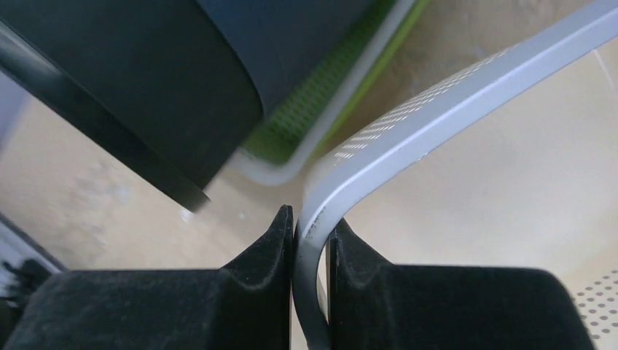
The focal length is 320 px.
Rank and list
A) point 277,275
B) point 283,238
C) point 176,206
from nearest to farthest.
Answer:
point 277,275, point 283,238, point 176,206

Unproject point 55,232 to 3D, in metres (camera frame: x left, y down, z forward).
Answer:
(0.411, 0.085, 0.491)

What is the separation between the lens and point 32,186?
50.2 cm

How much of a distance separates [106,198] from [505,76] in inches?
21.17

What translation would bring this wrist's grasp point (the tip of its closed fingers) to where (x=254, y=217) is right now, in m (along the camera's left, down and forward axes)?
(0.080, 0.036, 0.279)

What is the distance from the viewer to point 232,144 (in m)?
0.211

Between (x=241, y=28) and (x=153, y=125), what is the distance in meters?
0.072

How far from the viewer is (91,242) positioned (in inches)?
18.81

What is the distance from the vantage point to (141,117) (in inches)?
5.86

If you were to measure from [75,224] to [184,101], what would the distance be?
17.95 inches

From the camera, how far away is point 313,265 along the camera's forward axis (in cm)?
10.3

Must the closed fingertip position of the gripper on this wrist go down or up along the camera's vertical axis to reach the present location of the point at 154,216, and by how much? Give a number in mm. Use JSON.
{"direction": "down", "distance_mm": 39}

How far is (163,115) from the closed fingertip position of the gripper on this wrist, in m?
0.089

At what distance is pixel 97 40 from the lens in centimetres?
13.2

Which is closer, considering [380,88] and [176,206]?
[380,88]

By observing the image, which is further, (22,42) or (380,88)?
(380,88)

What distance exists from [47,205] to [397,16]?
22.71 inches

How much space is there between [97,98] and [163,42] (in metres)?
0.040

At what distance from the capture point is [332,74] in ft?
1.004

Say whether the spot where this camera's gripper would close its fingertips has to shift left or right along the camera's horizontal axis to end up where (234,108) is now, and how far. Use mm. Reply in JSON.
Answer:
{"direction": "left", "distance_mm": 48}

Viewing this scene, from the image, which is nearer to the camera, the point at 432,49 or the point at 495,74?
the point at 495,74

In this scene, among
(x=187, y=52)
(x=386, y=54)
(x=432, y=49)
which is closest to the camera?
(x=187, y=52)

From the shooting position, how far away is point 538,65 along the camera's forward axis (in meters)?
0.091

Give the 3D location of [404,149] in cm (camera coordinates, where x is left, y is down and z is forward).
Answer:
(-2.6, -0.9, 9.2)

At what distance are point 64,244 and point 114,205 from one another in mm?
111

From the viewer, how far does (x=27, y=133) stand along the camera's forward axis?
509mm

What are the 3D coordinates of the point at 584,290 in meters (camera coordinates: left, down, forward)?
(-0.190, 0.078, 0.219)
